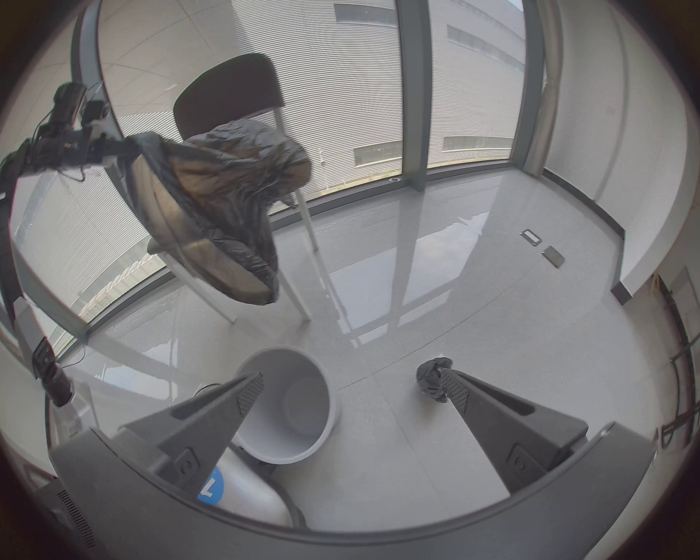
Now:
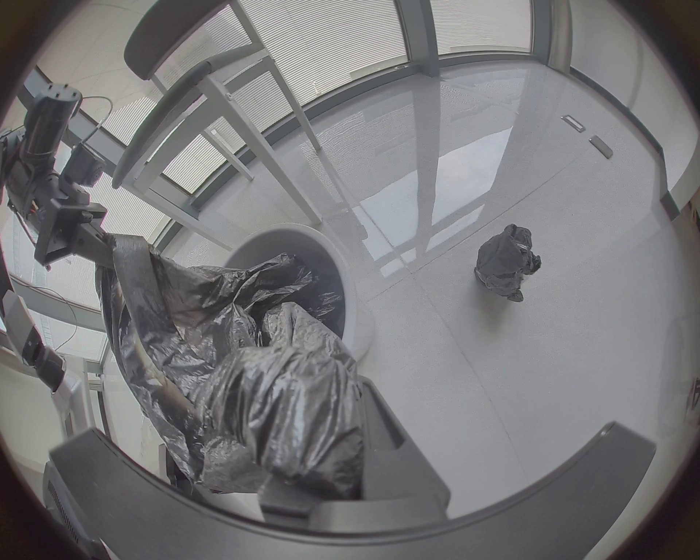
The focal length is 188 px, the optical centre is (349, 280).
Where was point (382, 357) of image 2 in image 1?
[345, 431]
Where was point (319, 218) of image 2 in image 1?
[309, 316]
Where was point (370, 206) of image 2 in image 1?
[350, 310]
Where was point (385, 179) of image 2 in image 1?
[364, 291]
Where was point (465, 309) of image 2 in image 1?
[408, 402]
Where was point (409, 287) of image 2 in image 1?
[369, 382]
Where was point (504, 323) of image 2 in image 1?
[437, 414]
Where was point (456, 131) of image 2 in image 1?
[426, 252]
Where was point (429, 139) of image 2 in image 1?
[404, 259]
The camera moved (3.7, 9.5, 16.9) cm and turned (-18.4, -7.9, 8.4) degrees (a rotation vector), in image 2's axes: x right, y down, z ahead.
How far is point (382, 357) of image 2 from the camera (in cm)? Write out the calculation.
Match in image 1: (345, 431)
Lens distortion: too large to triangulate
Depth by eye ≈ 36.8 cm
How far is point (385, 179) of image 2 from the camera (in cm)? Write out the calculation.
Match in image 1: (364, 291)
Lens distortion: too large to triangulate
Depth by eye ≈ 49.7 cm
